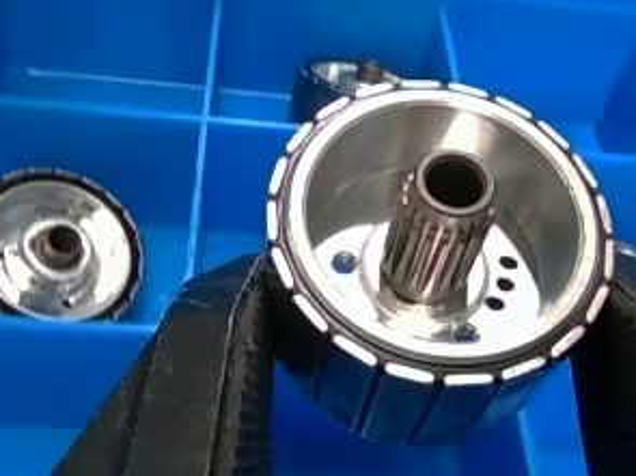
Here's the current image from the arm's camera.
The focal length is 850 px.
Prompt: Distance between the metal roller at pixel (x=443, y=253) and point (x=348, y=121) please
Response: 0.021 m.

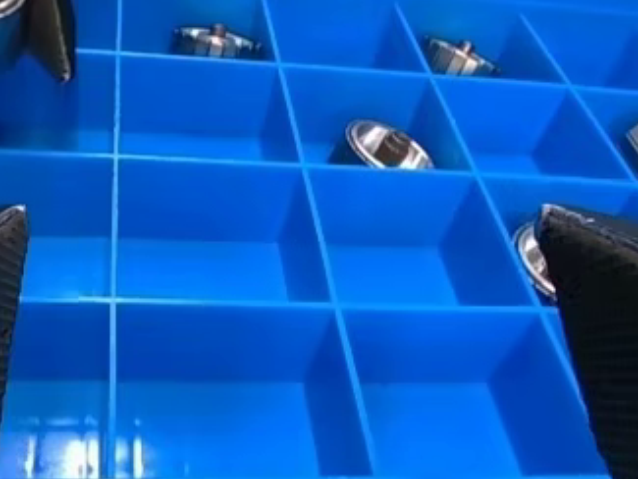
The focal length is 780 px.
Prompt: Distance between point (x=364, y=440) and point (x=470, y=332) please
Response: 0.055 m.

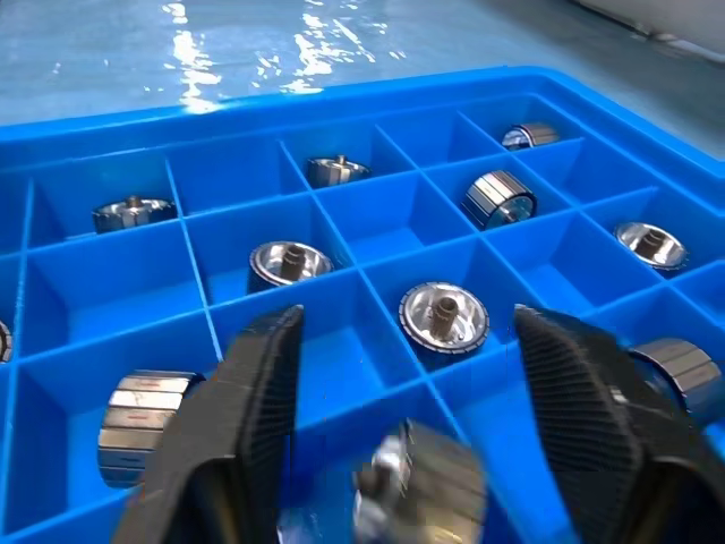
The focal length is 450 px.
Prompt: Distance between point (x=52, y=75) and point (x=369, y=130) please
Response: 0.278 m.

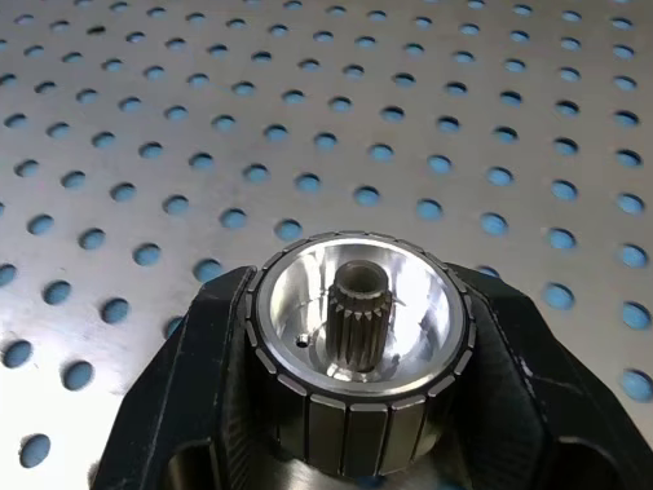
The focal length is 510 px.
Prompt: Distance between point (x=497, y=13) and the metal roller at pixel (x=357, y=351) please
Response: 0.152 m.

